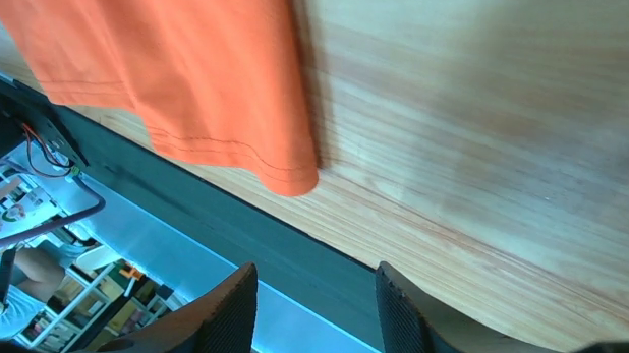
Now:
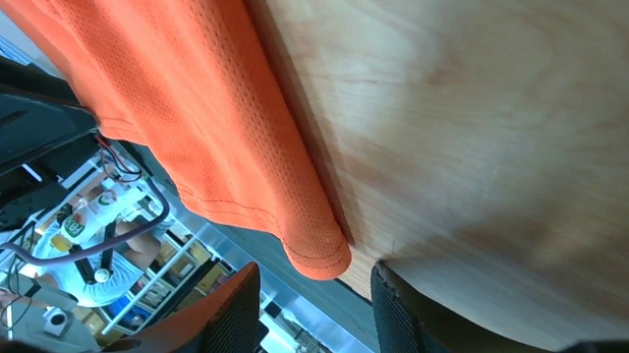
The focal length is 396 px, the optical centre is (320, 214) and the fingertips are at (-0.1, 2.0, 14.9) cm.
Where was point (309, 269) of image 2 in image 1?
[284, 183]
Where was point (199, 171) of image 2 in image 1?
[179, 108]
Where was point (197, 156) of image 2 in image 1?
[177, 92]
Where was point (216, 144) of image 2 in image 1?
[202, 74]
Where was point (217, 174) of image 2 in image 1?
[195, 110]
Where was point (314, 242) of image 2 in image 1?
[295, 151]
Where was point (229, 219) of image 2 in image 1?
[202, 158]
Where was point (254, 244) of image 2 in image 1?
[203, 217]
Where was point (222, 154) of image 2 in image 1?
[206, 84]
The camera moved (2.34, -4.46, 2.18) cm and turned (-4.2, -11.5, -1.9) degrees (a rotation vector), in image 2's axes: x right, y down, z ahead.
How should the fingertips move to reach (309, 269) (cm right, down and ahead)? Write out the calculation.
Same point in image 1: (284, 183)
Lens distortion: small
Without the rotation = (284, 183) rotated by (4.2, 11.5, 1.9) degrees = (365, 154)
Shift in y = 154 - 269 = -115 px
Pixels from centre = 154 - 214 = -60 px
Depth = (focal length * move down - pixels from centre * move ahead) / shift = (396 * (-4.46) - (-60) * 2.18) / (-115) = (-1766.16 - (-130.8)) / (-115) = -1635.36 / (-115) = 14.2 cm
Right of the camera = (x - centre x) * depth / focal length = (309 - 320) * 14.2 / 396 = -0.4 cm
Down from the camera = (y - centre y) * depth / focal length = (269 - 214) * 14.2 / 396 = 2.0 cm
Offset = (right, down, depth) - fingertips = (-0.4, 2.0, 14.2) - (-0.1, 2.0, 14.9) = (-0.3, 0.0, -0.7) cm
Between the fingers? yes
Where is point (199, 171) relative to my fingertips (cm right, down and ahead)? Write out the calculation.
Same point in image 1: (179, 108)
Lens distortion: small
Without the rotation = (179, 108) rotated by (4.2, 11.5, 1.9) degrees = (265, 79)
Shift in y = 79 - 171 = -92 px
Pixels from centre = 79 - 214 = -135 px
Depth = (focal length * move down - pixels from centre * move ahead) / shift = (396 * (-4.46) - (-135) * 2.18) / (-92) = (-1766.16 - (-294.3)) / (-92) = -1471.86 / (-92) = 16.0 cm
Right of the camera = (x - centre x) * depth / focal length = (199 - 320) * 16.0 / 396 = -4.9 cm
Down from the camera = (y - centre y) * depth / focal length = (171 - 214) * 16.0 / 396 = -1.7 cm
Offset = (right, down, depth) - fingertips = (-4.9, -1.7, 16.0) - (-0.1, 2.0, 14.9) = (-4.8, -3.7, 1.1) cm
Between the fingers? no
